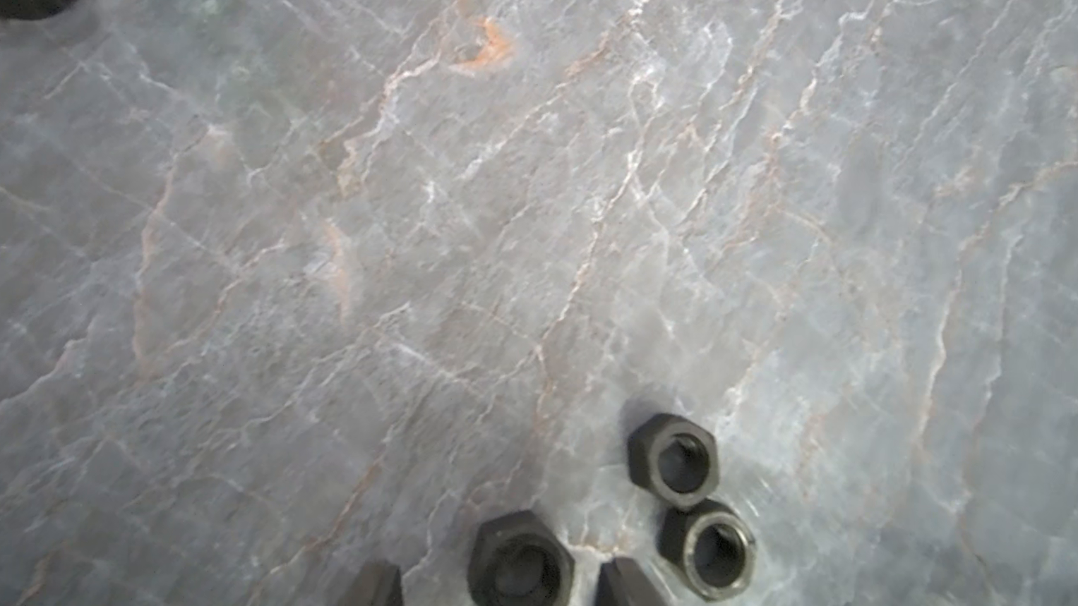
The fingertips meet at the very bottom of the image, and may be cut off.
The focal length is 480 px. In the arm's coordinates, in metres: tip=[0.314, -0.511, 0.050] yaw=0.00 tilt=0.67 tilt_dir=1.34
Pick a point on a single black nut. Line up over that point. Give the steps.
Single black nut: pixel (521, 575)
Going straight down, the gripper lands at: (475, 549)
Gap right in the picture ≈ 0.012 m
Gap up in the picture ≈ -0.007 m
Picture right, in the arm's axes = (cos(yaw), sin(yaw)) = (cos(0.00), sin(0.00)) = (1.000, 0.000)
Picture up, in the arm's axes = (-sin(yaw), cos(yaw)) = (0.000, 1.000)
Move = gap right × picture right + gap up × picture up = 0.012 × (1.000, 0.000) + (-0.007) × (0.000, 1.000) = (0.012, -0.007) m
New position = tip + move = (0.314, -0.511) + (0.012, -0.007) = (0.326, -0.518) m
Length of the move = √(0.012² + (-0.007)²) = 0.014 m
Lined up already (within 0.02 m)? 0.014 < 0.02, so yes
